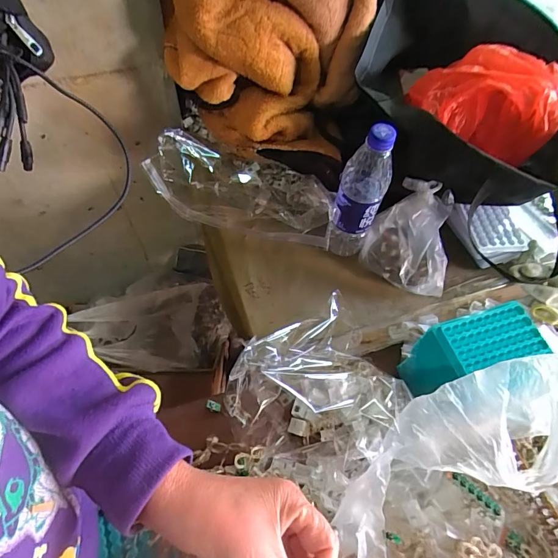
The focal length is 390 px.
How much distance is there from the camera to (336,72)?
670mm

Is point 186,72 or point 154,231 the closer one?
point 186,72

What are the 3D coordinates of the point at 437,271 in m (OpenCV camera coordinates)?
(0.245, -0.011, 0.605)

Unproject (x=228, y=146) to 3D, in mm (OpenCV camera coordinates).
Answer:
(-88, -233, 684)

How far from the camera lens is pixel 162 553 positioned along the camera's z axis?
43.2 cm

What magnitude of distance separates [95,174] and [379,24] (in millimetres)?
586

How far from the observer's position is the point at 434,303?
0.62 meters

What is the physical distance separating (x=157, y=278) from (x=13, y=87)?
643 mm

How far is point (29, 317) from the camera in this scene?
28.6 cm

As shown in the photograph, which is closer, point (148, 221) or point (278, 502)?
point (278, 502)

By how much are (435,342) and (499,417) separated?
0.14 meters

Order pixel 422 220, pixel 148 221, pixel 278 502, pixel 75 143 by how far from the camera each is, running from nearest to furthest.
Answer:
pixel 278 502, pixel 422 220, pixel 75 143, pixel 148 221

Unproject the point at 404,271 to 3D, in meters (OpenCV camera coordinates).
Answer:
(0.197, -0.012, 0.612)

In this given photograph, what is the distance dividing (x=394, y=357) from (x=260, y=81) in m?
0.48

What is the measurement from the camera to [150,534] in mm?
444

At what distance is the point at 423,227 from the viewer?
602 mm

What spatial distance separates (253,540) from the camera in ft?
0.78

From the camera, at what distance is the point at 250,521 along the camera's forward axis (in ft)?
0.80

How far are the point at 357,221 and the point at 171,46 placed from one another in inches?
15.74

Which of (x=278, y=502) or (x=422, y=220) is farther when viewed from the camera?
(x=422, y=220)

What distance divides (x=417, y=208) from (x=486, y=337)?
228mm

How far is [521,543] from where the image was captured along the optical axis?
1.420ft

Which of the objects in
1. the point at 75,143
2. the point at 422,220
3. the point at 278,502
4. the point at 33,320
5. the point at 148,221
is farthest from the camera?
the point at 148,221
